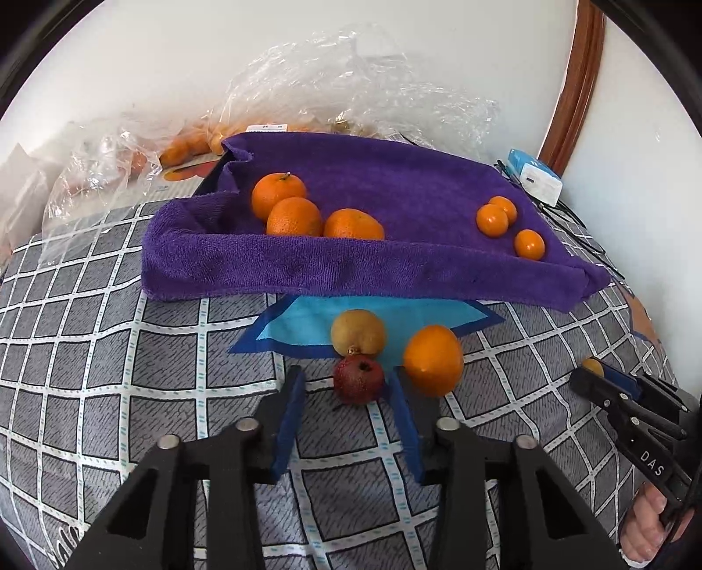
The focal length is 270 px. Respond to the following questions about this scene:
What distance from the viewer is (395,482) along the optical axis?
98mm

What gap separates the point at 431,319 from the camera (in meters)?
0.16

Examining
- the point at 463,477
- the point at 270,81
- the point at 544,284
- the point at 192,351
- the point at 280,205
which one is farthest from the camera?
the point at 270,81

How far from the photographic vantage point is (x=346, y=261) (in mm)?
144

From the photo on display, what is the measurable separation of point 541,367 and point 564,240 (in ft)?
0.83

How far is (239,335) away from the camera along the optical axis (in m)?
0.13

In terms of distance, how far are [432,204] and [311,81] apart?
25.5 cm

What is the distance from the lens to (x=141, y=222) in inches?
6.88

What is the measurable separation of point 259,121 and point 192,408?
34.5cm

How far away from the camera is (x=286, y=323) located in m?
0.14

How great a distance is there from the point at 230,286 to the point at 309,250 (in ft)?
0.17

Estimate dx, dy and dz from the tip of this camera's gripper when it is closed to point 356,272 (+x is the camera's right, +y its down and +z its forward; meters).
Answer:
(0.006, -0.053, 0.019)

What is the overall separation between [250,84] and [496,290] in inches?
15.26

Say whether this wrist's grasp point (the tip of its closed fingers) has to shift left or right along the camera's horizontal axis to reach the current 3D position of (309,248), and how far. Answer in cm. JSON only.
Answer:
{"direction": "left", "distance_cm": 1.9}

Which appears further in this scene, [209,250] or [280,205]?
[280,205]

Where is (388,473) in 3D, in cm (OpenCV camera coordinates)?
(1.8, 7.4, 10.1)

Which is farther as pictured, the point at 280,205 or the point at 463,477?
the point at 280,205

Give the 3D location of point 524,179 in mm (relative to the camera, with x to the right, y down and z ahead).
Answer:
(313, -221, 363)

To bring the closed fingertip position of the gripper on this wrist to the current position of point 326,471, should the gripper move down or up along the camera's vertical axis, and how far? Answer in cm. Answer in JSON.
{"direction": "down", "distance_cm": 3.6}

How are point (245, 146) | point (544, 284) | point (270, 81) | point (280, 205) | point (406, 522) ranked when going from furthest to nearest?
point (270, 81) → point (245, 146) → point (544, 284) → point (280, 205) → point (406, 522)

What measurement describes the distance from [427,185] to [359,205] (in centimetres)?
11.1

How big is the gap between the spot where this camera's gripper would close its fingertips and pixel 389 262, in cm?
6.5

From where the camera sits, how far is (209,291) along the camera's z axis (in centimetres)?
14.5

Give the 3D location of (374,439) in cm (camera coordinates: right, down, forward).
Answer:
(1.2, 6.1, 11.1)

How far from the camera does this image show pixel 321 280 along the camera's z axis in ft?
0.49

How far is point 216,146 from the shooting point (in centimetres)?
27.9
